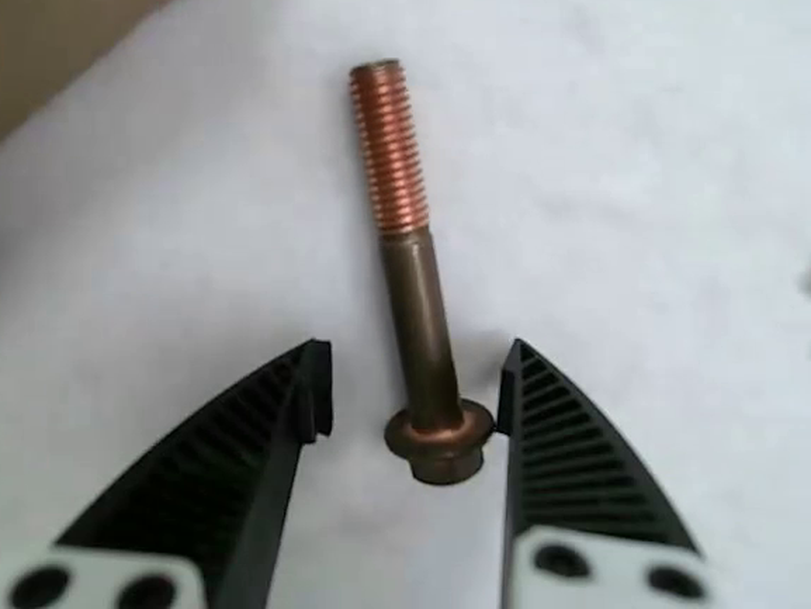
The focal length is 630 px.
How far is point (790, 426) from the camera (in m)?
0.132
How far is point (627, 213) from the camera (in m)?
0.119
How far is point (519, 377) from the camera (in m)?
0.114
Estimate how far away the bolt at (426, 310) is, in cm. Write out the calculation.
Physical size ≈ 7.9 cm
Edge pixels: (402, 66), (444, 484)
Size in pixels = √((444 - 402)² + (484 - 66)²) = 420 px
Depth = focal length × physical size / size in pixels = 630 × 7.9 / 420 = 11.8 cm
